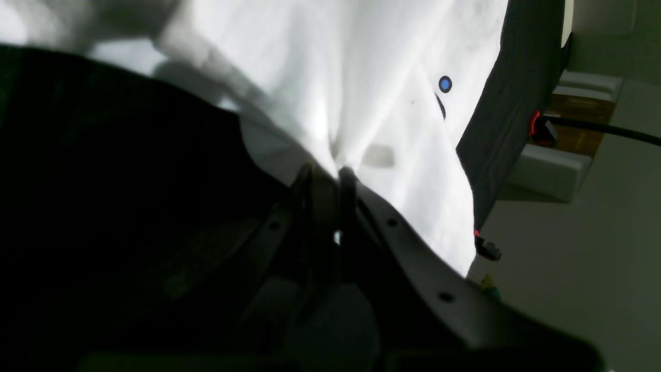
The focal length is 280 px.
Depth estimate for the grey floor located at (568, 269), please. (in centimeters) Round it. 149 centimeters
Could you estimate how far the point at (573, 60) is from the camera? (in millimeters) 543 millimeters
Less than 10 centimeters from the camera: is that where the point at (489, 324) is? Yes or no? Yes
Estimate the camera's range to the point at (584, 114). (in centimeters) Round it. 142 centimeters
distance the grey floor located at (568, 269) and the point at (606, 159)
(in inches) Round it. 27 inches
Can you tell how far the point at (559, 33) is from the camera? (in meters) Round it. 0.45 meters
